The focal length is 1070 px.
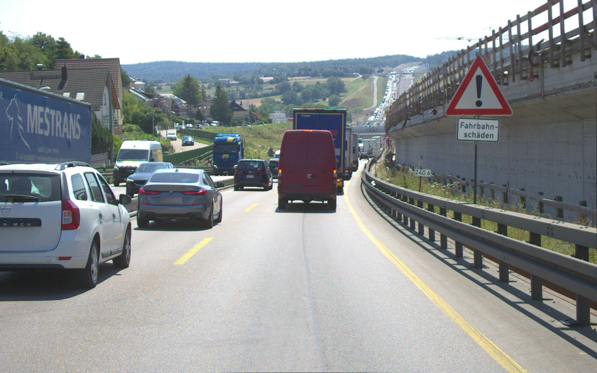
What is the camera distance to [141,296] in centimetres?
1252

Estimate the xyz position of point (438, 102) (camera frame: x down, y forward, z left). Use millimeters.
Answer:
(-3912, 52079, -6929)

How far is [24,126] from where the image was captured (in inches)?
1302

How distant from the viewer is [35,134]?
3411 cm

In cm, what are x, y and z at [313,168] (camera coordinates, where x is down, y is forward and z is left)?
(-45, 3419, -54)

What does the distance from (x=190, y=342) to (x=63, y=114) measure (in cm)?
2948

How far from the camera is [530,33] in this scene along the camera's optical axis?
2828cm

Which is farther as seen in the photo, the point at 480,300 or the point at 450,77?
the point at 450,77

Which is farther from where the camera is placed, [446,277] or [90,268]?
[446,277]

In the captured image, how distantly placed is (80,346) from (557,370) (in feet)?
12.9

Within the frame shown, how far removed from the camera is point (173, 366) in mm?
8152

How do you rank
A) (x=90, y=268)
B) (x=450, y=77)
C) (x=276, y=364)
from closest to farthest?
(x=276, y=364), (x=90, y=268), (x=450, y=77)

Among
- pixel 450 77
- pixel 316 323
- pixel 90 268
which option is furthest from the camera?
pixel 450 77

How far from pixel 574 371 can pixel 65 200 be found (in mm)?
6098

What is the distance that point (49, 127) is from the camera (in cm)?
3575

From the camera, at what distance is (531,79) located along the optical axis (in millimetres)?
28229

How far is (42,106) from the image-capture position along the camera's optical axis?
35.0 meters

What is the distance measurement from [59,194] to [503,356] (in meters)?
5.42

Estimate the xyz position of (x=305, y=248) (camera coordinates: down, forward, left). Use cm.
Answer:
(121, 1964, -17)

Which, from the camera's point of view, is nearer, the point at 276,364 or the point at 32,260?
the point at 276,364

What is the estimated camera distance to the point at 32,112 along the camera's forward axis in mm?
33979

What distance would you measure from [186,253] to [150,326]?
8.34 meters

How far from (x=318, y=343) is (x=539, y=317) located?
3115 mm
